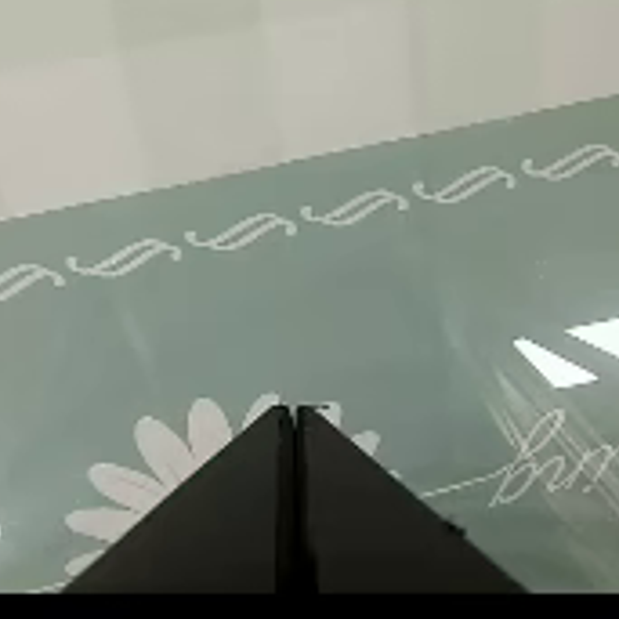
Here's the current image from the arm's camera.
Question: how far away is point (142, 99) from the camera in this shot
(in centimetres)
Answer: 23.5

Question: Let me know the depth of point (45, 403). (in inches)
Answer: 10.6

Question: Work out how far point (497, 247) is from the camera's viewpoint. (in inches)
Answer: 11.0

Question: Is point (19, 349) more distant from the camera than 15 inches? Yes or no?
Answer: no

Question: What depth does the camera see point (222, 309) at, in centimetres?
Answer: 26.8

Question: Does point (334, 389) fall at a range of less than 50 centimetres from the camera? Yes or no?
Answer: yes

